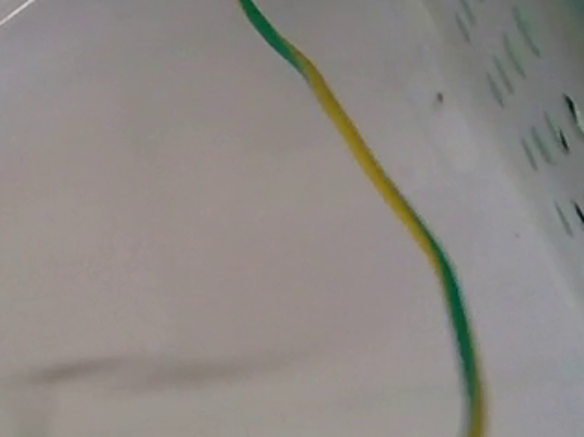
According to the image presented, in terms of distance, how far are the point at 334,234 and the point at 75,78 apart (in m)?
0.083

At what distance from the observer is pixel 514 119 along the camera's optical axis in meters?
0.173

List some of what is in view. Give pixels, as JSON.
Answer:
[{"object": "cables", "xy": [399, 221]}]

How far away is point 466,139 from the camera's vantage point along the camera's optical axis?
17.9 cm

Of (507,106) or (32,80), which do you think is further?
(32,80)

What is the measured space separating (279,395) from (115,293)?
0.052 meters

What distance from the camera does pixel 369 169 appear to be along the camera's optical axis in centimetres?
18.3

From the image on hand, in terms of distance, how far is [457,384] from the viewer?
0.180 m

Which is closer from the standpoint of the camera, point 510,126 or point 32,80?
point 510,126

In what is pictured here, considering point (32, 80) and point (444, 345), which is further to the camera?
point (32, 80)

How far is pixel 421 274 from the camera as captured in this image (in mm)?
181

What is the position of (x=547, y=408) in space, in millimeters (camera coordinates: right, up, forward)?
(58, -44, 176)

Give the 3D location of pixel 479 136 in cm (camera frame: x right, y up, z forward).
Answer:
(4.2, 1.9, 17.9)

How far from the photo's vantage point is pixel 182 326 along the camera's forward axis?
19.3 centimetres

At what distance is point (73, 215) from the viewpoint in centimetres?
19.8

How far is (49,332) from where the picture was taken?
20.0cm

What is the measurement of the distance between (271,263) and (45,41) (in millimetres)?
88

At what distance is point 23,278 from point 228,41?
0.287 ft
